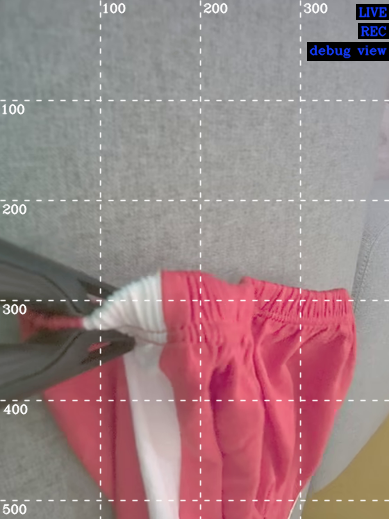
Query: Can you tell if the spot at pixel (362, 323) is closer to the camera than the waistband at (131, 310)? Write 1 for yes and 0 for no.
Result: 0
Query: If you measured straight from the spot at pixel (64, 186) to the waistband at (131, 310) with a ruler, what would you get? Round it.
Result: approx. 2 inches
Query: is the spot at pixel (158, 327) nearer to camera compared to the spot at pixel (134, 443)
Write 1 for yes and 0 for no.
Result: 1
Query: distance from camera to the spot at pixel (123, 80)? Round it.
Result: approx. 4 inches
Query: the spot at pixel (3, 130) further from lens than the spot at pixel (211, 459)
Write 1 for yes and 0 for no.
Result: 0
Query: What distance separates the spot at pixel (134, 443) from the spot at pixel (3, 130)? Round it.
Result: approx. 5 inches
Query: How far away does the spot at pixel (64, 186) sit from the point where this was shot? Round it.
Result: approx. 4 inches
